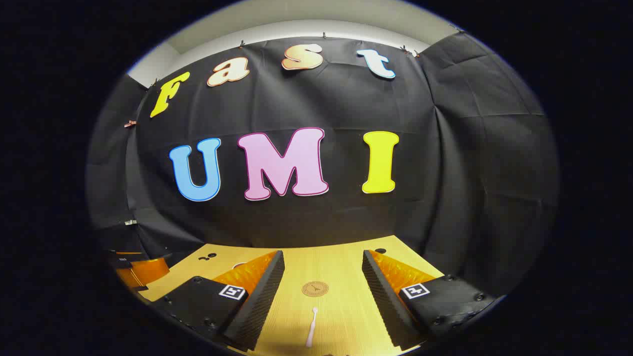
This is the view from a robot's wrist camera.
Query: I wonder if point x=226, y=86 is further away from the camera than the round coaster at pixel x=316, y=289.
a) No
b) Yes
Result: b
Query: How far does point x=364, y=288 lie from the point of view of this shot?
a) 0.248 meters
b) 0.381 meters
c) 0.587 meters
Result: b
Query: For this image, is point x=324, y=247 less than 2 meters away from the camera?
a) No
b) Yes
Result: b
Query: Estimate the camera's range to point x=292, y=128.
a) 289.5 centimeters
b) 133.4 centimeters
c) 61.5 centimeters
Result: c
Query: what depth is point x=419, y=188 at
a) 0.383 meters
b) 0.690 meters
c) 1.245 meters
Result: b
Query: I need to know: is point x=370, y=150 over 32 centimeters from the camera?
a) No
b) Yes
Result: b
